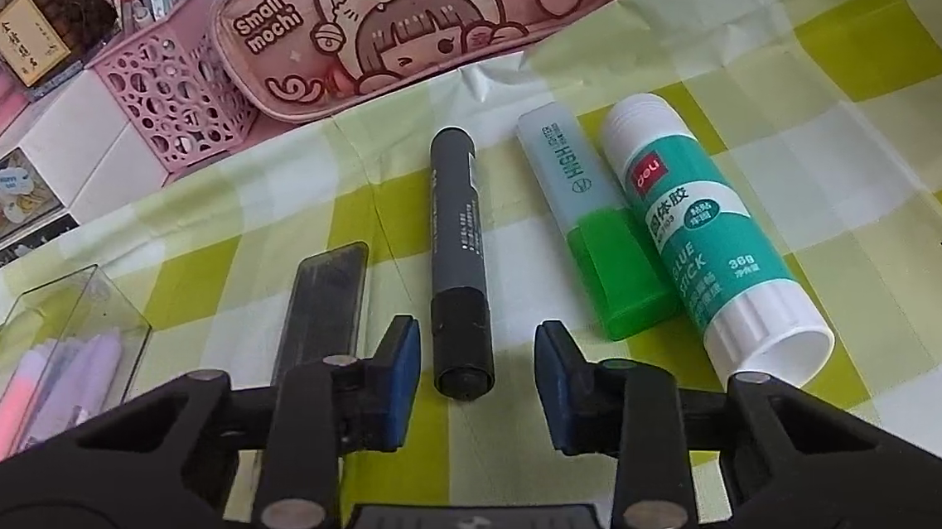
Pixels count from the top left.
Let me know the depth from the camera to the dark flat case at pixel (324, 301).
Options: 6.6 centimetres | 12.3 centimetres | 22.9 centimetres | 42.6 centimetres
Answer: 22.9 centimetres
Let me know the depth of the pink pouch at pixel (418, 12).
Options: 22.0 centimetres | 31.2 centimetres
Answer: 31.2 centimetres
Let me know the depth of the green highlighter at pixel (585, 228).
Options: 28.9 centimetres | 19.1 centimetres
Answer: 19.1 centimetres
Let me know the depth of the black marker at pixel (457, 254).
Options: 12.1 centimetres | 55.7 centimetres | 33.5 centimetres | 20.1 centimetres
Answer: 20.1 centimetres
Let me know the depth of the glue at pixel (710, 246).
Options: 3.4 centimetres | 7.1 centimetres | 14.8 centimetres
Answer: 14.8 centimetres
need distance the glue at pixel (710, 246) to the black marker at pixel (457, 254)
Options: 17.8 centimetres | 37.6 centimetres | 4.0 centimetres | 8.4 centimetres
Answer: 8.4 centimetres
